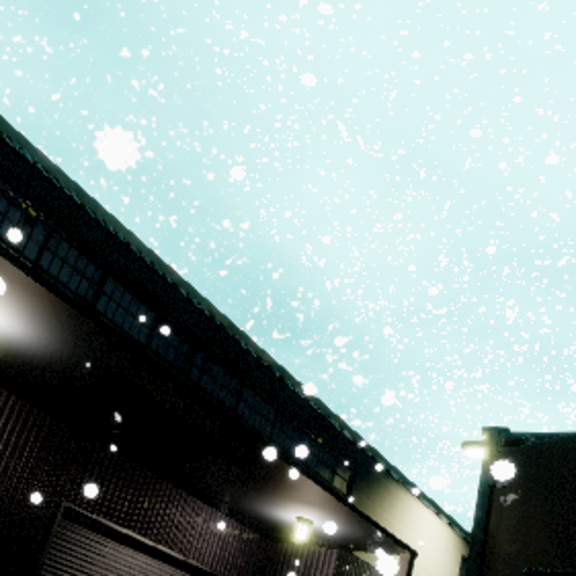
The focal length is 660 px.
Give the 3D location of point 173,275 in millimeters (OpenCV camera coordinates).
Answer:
(-2100, -124, 11960)

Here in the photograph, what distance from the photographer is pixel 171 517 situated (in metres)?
13.5

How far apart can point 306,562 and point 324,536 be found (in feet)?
5.09

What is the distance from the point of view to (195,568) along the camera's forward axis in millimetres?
14254

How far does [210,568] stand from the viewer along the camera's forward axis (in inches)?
558

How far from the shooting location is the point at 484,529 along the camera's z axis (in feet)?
14.3

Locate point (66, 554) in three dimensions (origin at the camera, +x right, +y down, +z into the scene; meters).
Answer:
(-4.29, 5.16, 11.55)

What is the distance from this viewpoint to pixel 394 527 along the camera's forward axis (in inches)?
680

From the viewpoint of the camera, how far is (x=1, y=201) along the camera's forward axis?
9.73 m

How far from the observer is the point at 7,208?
9790 mm

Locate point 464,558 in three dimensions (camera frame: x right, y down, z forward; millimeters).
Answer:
(5701, 8840, 20679)

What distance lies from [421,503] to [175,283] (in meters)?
10.9

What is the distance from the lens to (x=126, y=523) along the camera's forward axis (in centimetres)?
1251

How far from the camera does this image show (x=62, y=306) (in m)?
7.84
